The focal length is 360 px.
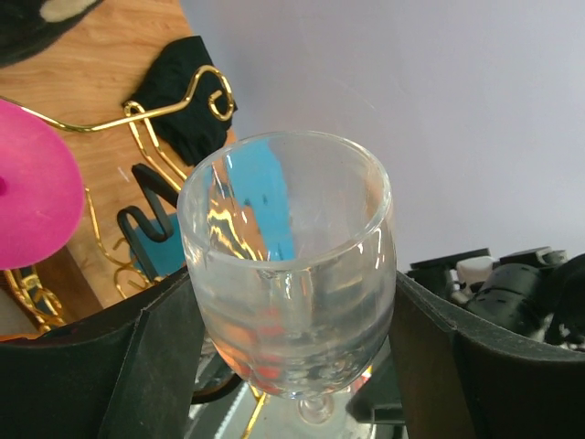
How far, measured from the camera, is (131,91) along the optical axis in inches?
23.85

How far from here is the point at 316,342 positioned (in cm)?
10.9

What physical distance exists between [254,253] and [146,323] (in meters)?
0.08

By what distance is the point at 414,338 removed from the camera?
0.09m

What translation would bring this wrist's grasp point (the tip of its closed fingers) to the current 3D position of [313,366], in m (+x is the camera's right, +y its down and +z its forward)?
(0.006, 0.028, -0.035)

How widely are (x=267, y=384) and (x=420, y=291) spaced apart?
60 millimetres

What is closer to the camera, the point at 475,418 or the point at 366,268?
the point at 475,418

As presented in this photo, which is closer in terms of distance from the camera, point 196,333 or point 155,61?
point 196,333

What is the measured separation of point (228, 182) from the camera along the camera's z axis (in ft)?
0.45

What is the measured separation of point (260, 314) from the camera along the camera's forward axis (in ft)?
0.33

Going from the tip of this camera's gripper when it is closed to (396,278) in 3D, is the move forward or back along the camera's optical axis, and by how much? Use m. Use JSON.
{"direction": "back", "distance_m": 0.030}

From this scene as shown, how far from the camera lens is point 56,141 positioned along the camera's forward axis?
175 millimetres

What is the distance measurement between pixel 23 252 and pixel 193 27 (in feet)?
2.86

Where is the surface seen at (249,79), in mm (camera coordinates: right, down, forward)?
(-120, -352, 873)

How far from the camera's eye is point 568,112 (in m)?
0.71

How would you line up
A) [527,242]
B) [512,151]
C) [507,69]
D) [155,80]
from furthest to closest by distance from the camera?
1. [527,242]
2. [512,151]
3. [507,69]
4. [155,80]

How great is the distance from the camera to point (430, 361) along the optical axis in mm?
82

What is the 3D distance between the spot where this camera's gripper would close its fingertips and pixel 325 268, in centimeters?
5.7

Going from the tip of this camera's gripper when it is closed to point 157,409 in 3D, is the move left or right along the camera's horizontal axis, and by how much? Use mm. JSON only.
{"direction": "left", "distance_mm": 33}

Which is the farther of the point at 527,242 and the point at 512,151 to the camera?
the point at 527,242

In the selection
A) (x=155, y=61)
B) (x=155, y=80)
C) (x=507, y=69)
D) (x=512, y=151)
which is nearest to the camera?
(x=155, y=80)

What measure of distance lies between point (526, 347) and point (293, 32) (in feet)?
2.87

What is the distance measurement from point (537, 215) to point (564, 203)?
5.7 centimetres

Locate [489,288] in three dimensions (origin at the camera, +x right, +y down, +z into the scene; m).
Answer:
(0.160, 0.055, 0.296)

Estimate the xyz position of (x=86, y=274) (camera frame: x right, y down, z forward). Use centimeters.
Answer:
(-27.5, 6.8, 45.9)

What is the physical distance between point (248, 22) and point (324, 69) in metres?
0.21

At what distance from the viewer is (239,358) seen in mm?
117
